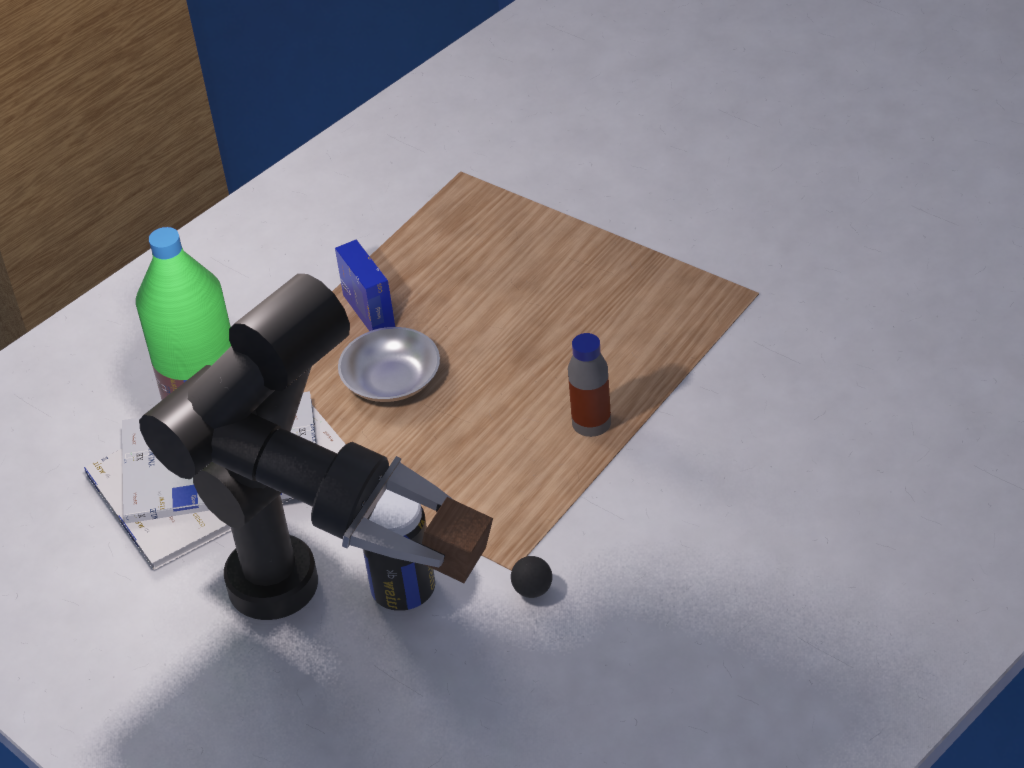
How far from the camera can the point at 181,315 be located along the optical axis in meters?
2.15

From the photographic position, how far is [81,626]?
2.22 meters

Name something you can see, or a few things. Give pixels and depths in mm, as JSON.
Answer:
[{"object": "cube", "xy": [458, 538], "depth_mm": 1875}, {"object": "bottle", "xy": [589, 387], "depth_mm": 2300}]

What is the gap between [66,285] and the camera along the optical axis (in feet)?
11.85

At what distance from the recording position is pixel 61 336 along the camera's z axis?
2.54 meters

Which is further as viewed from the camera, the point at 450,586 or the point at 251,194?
the point at 251,194

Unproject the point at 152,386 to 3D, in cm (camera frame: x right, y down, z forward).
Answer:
(-41.1, 0.3, 246.4)

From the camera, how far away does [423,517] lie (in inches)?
84.52

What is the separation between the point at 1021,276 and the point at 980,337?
0.11 meters

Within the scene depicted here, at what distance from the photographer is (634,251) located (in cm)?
256.1

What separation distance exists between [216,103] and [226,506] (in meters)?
2.37

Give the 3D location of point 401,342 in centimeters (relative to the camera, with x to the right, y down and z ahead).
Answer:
(-12.6, -4.7, 246.1)

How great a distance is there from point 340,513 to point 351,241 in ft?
2.21

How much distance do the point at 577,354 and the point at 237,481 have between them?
41.0 cm

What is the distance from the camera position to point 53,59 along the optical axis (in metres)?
3.36

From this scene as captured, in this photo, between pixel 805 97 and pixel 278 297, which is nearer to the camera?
pixel 278 297

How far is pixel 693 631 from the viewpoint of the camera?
215.9 cm

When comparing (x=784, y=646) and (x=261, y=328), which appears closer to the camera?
(x=261, y=328)
